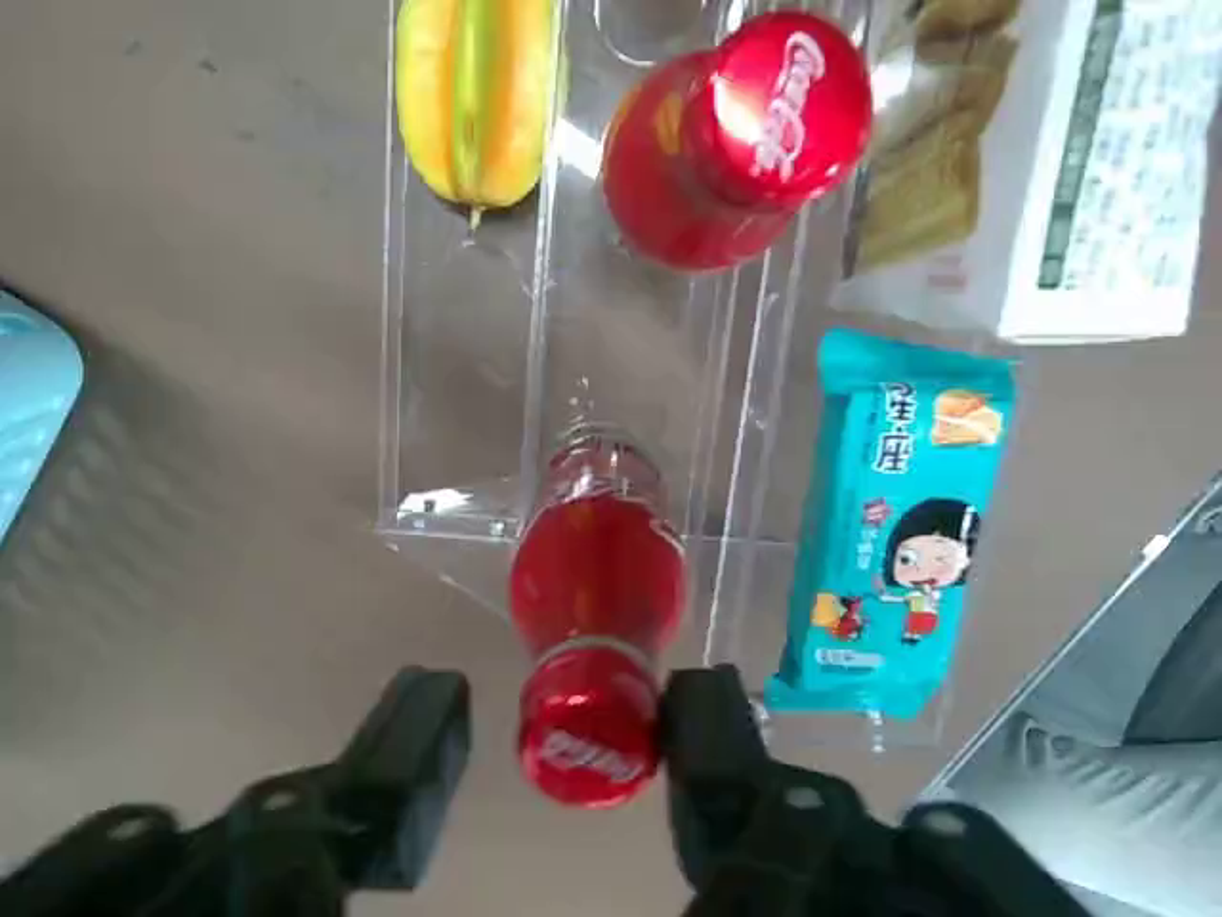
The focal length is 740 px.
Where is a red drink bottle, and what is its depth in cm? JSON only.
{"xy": [745, 128], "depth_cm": 11.1}
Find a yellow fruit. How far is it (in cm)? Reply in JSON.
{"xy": [472, 58], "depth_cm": 27.8}
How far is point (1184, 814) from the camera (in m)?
0.762
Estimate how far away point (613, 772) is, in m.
0.127
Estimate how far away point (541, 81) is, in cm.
29.6
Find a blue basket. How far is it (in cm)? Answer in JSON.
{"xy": [41, 358], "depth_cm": 33.3}
